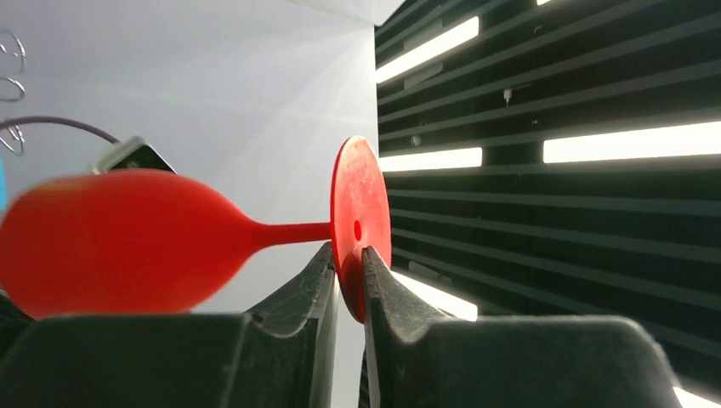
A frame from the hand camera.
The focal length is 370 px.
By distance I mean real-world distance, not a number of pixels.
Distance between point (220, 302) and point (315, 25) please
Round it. 25 inches
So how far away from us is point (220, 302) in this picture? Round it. 30 inches
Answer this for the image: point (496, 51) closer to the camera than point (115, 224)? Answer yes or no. No
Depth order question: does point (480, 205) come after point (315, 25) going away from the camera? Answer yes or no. Yes
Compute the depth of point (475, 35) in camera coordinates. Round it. 93 inches
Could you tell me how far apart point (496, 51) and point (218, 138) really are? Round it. 83 inches
